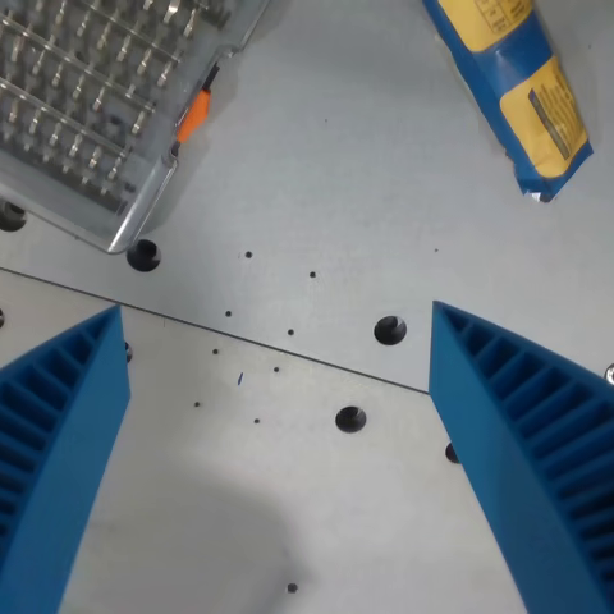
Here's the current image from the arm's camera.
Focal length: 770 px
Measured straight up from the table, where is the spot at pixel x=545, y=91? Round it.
1 inch.

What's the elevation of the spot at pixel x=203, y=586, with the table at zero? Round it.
0 inches.

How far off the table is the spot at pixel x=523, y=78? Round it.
1 inch.

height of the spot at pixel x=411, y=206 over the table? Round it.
0 inches.

